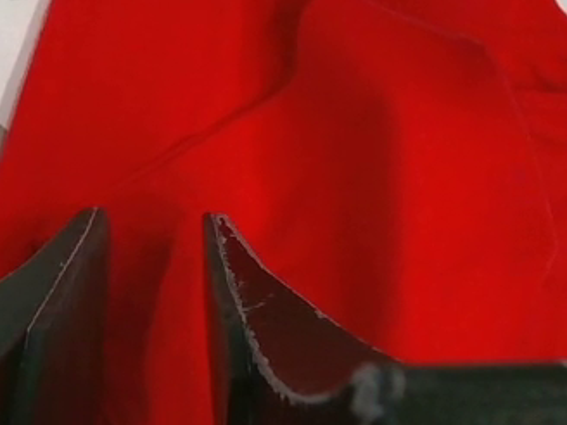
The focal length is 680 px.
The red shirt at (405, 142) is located six centimetres from the end effector's fingertips.
